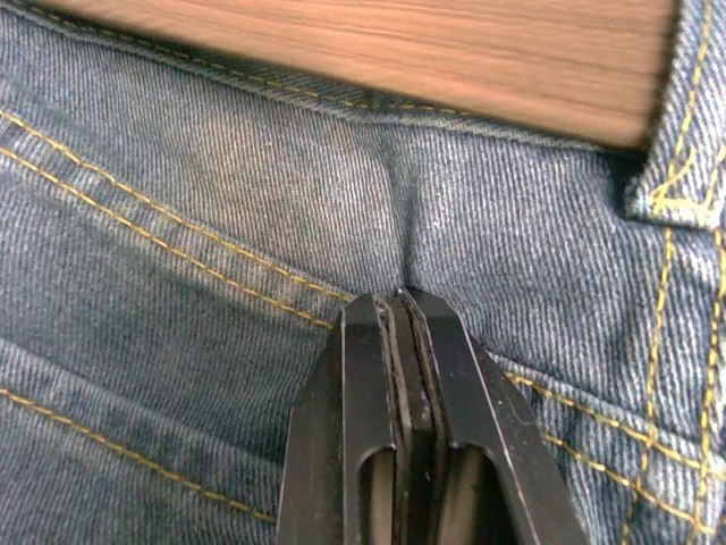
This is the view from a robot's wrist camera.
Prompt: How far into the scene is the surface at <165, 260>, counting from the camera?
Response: 9.6 centimeters

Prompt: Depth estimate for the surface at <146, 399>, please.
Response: 9.3 centimeters

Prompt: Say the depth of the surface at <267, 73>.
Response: 10.0 centimeters

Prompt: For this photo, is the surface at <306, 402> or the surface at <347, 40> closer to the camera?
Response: The surface at <306, 402>

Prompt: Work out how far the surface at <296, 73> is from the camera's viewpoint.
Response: 9.5 centimeters

